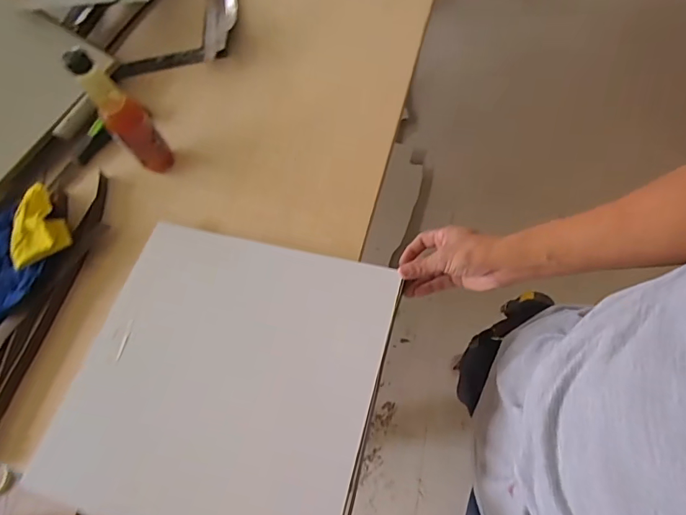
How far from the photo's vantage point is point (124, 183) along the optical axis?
648mm

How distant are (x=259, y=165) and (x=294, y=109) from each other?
12.0 centimetres

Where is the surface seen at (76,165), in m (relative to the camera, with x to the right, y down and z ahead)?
(-0.417, -0.144, 0.674)

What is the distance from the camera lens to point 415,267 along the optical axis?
50.8 cm

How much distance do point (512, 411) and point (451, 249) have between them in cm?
17.5

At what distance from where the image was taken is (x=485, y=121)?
1.770 meters

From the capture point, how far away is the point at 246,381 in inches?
24.39

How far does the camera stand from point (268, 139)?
650 mm

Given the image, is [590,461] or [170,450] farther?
[170,450]

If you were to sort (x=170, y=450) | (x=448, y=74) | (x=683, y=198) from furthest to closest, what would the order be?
(x=448, y=74) > (x=170, y=450) > (x=683, y=198)

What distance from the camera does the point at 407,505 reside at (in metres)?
1.098

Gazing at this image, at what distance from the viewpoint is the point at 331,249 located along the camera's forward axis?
1.790 ft

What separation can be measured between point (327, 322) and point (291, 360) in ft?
0.252

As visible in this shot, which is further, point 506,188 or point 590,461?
point 506,188

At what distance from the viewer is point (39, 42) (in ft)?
2.412

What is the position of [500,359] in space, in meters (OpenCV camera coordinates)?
(0.185, 0.119, 0.504)

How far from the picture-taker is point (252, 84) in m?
0.699

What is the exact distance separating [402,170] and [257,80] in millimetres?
905

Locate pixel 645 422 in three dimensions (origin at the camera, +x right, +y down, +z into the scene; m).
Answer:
(0.170, 0.092, 0.242)

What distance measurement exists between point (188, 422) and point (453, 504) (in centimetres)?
82.8

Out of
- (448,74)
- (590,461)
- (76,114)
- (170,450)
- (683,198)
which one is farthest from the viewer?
(448,74)

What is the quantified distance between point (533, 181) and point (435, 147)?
503 mm

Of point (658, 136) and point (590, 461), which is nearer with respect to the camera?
point (590, 461)
